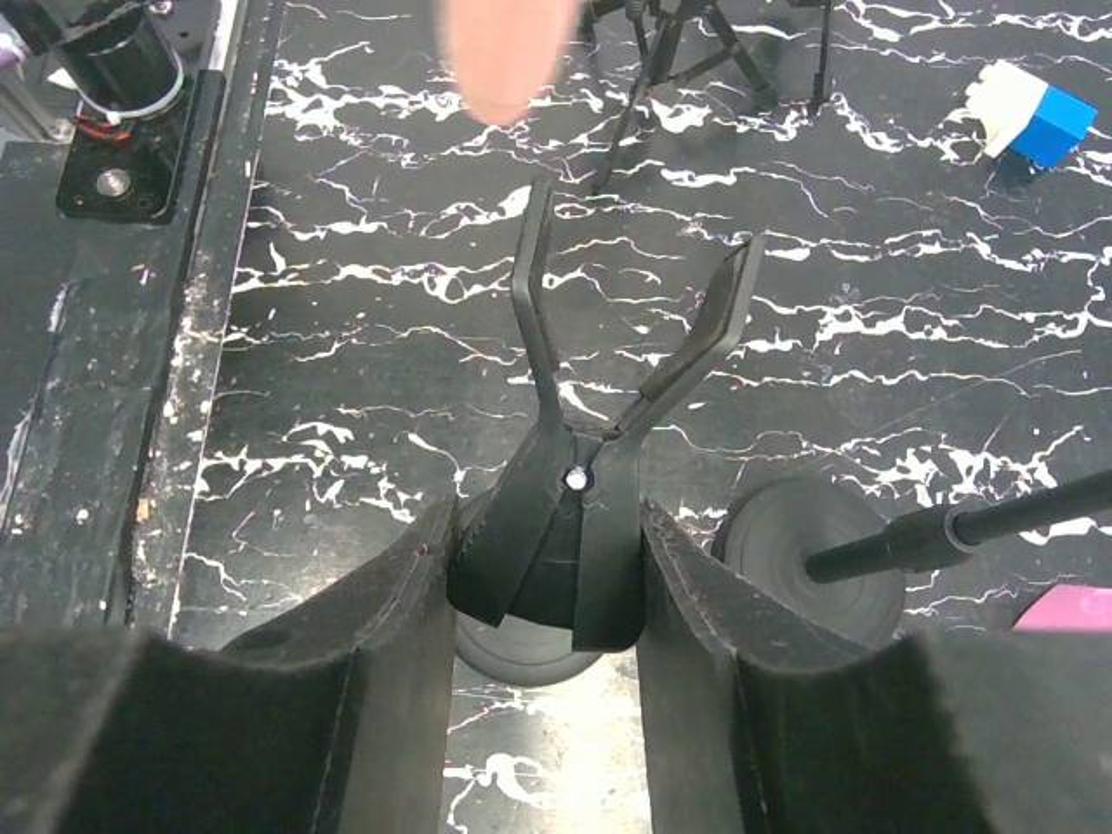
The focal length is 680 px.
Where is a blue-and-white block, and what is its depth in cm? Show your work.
Location: (1029, 117)
Endpoints: (967, 92), (1073, 148)
Apparent span = sqrt((1073 - 967)^2 + (148 - 92)^2) = 120 px
Actual span: about 8.4 cm
Distance = focal length * actual span / apparent span = 680 * 8.4 / 120 = 47.6 cm
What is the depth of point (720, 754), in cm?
6.4
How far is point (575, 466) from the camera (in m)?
0.12
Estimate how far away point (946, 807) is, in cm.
3.4
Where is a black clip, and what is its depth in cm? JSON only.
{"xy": [549, 555], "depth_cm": 12.2}
